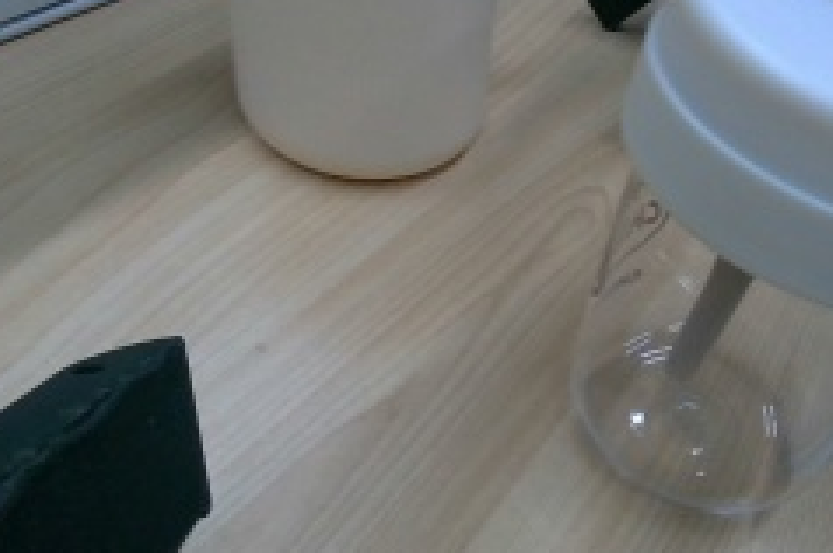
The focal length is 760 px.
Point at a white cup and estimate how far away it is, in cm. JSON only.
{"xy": [362, 36], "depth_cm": 21.4}
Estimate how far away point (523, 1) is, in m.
0.355
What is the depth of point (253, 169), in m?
0.248
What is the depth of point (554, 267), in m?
0.243
